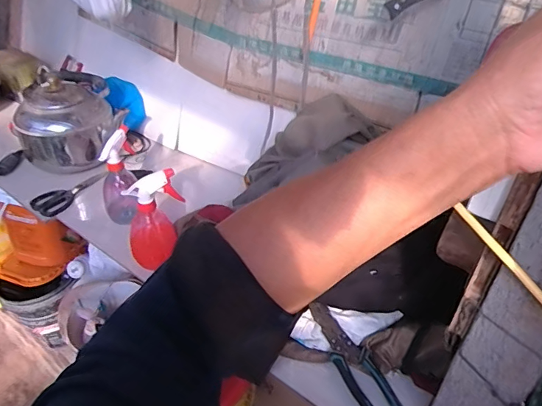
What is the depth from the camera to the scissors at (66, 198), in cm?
99.9
